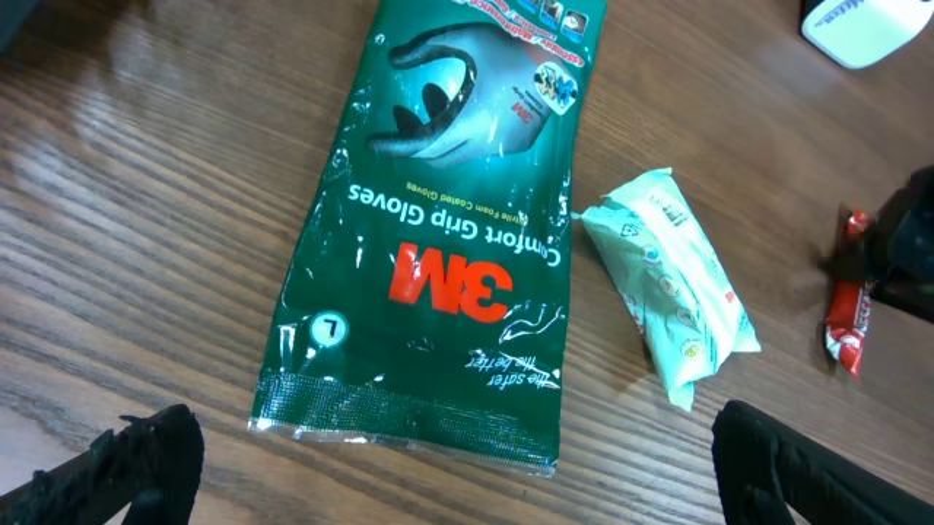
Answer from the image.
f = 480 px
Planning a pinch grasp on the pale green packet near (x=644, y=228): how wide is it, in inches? 2.1in
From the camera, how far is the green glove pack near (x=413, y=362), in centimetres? 21.2cm
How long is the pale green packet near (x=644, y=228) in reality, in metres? 0.111m
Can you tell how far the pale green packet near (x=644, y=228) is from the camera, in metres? 0.253m
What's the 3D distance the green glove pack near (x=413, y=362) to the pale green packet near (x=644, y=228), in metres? 0.141m
